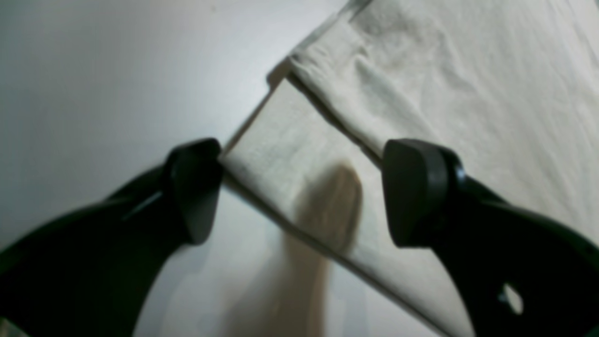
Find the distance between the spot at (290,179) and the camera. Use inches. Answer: 5.1
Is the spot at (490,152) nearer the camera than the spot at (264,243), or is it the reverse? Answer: spot at (264,243)
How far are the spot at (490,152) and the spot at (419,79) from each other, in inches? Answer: 3.4
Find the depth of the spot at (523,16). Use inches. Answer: 8.2
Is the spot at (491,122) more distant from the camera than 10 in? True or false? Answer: False.
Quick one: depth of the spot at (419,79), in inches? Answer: 6.5
